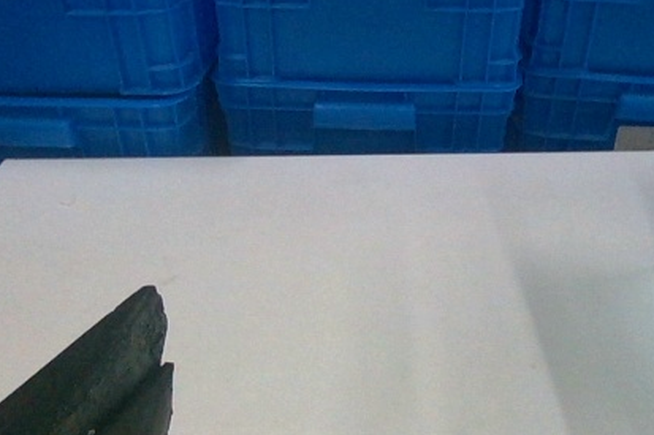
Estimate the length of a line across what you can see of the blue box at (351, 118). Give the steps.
Real span ≈ 28.7 cm
Edges: (225, 116), (505, 121)
Span in the image = √((505 - 225)² + (121 - 116)²) = 280 px
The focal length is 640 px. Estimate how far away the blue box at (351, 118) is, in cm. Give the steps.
Distance from the camera = focal length × real span / span in the image = 640 × 28.7 / 280 = 65.6 cm
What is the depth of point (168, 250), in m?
0.492
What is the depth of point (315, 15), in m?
0.599
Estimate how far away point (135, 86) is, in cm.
59.0
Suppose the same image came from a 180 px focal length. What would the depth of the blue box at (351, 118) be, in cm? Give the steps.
Distance from the camera = focal length × real span / span in the image = 180 × 28.7 / 280 = 18.4 cm
